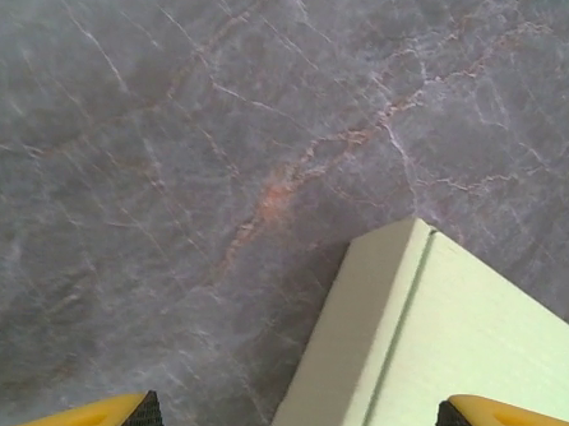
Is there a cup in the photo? No, there isn't one.
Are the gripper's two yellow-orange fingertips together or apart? Wide apart.
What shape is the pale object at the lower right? It is a boxy block with straight edges and square-looking corners.
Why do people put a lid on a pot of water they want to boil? A lid keeps the heat in, so the water boils sooner.
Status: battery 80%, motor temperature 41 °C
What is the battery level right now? The battery is at 80%.
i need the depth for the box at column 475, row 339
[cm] 14.7 centimeters
